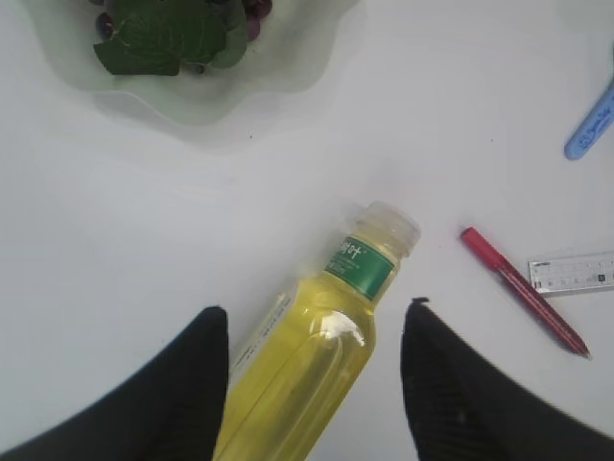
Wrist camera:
(1) To make the bottle at column 293, row 375 bump the red pen at column 533, row 302 by a sideways shove, should the shove go rightward or leftward, as the camera sees it?
a: rightward
b: leftward
Solution: a
(2) Scanning the image like a line of Arabic text, which would you come to first, the bottle at column 293, row 375 or the red pen at column 533, row 302?
a: the red pen
b: the bottle
Solution: a
(3) If a horizontal line sweeps down the photo from its top edge, which would it touch first, the red pen at column 533, row 302 or the bottle at column 293, row 375?
a: the red pen
b: the bottle
Solution: a
(4) Viewed upside down, would the bottle at column 293, row 375 look higher in the photo than the red pen at column 533, row 302?
a: no
b: yes
Solution: b
